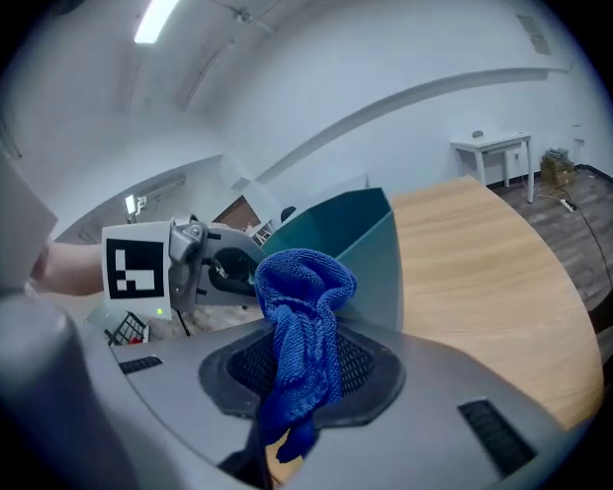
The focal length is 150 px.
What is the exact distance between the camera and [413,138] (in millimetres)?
1379

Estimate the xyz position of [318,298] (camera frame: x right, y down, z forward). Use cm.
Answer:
(0.8, 3.6, 9.7)

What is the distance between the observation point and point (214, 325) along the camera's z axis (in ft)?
6.712

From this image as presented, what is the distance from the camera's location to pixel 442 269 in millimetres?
319

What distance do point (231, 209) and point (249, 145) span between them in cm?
164.4

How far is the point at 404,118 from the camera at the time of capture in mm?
1272

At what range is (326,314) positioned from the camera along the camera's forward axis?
8.9 cm

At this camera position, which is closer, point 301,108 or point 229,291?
point 229,291

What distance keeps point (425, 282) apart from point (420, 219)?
1.043 ft

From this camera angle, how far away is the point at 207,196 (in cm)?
320.4

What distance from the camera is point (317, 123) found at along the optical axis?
63.82 inches

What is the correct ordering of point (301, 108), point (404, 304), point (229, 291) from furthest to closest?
point (301, 108) → point (404, 304) → point (229, 291)

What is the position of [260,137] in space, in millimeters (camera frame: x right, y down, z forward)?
(-701, -1647, 1956)

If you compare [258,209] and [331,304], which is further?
[258,209]

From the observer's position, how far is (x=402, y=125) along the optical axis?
1.341 meters

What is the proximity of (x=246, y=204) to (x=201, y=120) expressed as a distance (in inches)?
73.07

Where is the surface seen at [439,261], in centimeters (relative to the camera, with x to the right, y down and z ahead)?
(37.2, 4.7, 34.1)

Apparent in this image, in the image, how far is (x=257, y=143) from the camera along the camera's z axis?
202.9 centimetres

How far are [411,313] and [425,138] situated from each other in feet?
7.074

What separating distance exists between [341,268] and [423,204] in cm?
74.7

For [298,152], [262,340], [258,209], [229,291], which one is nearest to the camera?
[262,340]

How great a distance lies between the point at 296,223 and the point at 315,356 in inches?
11.72

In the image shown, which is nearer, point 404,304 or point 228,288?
point 228,288
